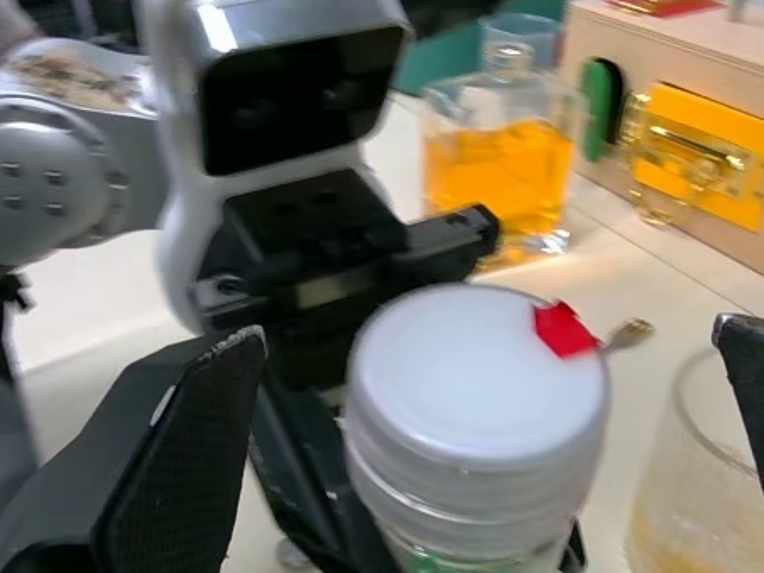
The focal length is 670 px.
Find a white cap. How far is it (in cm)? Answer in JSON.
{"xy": [474, 430], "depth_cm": 8.4}
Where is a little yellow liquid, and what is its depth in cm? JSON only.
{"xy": [512, 168], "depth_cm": 41.0}
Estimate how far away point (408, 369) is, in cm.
9.2
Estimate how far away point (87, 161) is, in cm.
20.4
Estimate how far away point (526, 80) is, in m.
0.406
